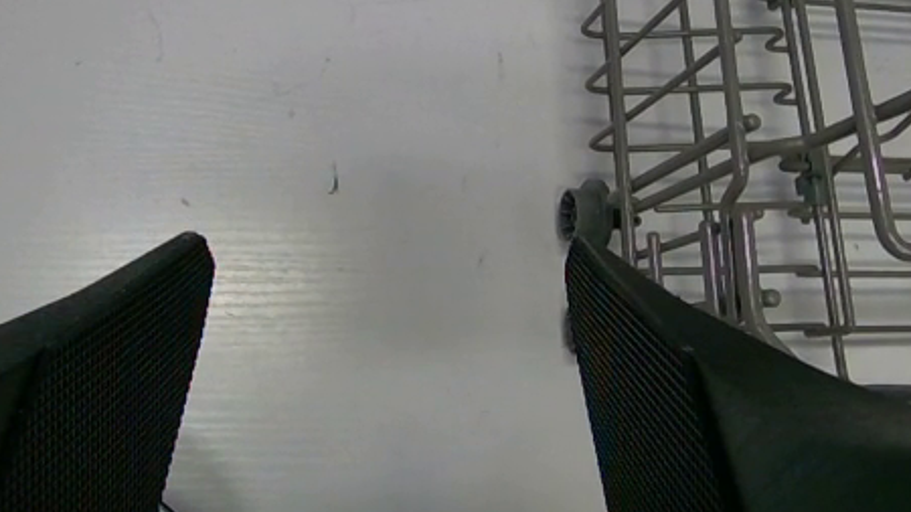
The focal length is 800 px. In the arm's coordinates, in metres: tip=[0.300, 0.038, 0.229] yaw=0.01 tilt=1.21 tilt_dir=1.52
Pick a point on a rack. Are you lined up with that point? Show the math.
Rack: pixel (824, 71)
Where the gripper would land, going straight down: (319, 353)
Error right in the picture ≈ 0.268 m
Error up in the picture ≈ 0.157 m
Picture right, in the arm's axes = (cos(yaw), sin(yaw)) = (cos(0.01), sin(0.01)) = (1.000, 0.010)
Picture up, in the arm's axes = (-sin(yaw), cos(yaw)) = (-0.010, 1.000)
Move = error right * picture right + error up * picture up = 0.268 * (1.000, 0.010) + 0.157 * (-0.010, 1.000) = (0.266, 0.160) m
New position = tip + move = (0.300, 0.038) + (0.266, 0.160) = (0.566, 0.198) m
Distance to move = sqrt(0.266^2 + 0.160^2) = 0.310 m
Lined up (within 0.02 m)? 0.310 >= 0.02, so no
